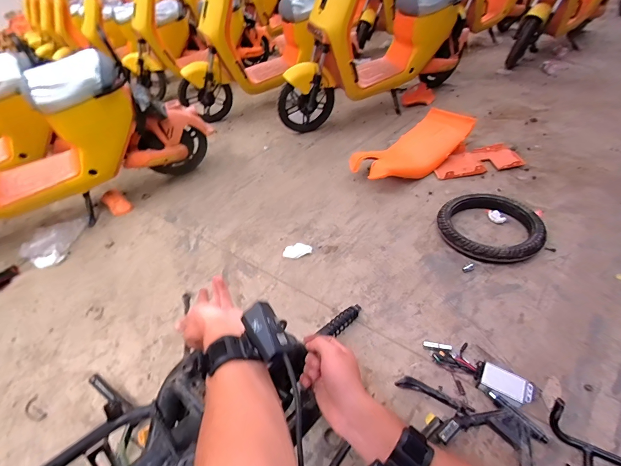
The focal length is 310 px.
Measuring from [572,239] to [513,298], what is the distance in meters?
0.408

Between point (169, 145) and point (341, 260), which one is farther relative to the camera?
point (169, 145)

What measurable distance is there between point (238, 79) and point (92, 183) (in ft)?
3.955

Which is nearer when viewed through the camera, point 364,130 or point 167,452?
point 167,452

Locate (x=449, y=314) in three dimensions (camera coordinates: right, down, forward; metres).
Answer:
(0.444, 0.259, 0.998)

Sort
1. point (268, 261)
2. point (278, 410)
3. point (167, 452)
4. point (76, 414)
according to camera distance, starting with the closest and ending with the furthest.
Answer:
1. point (278, 410)
2. point (167, 452)
3. point (76, 414)
4. point (268, 261)

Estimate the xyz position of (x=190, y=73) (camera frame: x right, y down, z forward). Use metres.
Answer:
(-0.806, -1.069, 2.094)

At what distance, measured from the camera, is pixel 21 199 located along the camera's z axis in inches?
54.44

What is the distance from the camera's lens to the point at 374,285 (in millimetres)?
1105

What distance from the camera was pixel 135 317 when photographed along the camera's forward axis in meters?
1.130

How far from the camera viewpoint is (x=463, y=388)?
0.824 metres

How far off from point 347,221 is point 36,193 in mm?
1415

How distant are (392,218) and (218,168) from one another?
1.088 m

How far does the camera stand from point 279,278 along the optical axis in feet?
3.903

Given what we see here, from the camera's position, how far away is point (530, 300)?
1.001 m

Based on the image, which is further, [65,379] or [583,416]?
[65,379]

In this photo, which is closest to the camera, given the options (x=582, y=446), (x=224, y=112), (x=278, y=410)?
(x=278, y=410)

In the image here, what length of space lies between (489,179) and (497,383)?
3.379 ft

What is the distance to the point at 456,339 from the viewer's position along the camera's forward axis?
92.7 cm

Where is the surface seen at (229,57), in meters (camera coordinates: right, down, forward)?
(-0.548, -1.184, 2.109)

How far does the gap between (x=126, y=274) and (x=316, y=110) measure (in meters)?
1.437

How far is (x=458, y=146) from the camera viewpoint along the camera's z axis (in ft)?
5.405

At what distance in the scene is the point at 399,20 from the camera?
1930 mm
